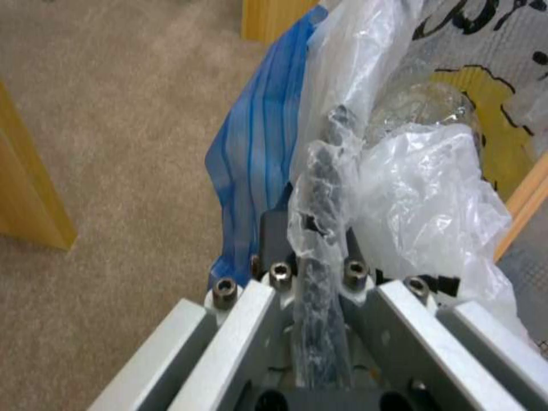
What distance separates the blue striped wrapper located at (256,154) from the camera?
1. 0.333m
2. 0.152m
2.

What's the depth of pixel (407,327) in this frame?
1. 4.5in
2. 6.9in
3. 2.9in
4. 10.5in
3.

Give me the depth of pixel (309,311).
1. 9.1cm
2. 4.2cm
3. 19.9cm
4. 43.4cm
1.

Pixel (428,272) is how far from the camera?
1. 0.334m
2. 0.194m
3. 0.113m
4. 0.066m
3.

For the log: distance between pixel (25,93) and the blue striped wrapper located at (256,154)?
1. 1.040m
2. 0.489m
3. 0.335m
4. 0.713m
4.

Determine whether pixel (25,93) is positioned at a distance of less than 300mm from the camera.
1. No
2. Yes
1.

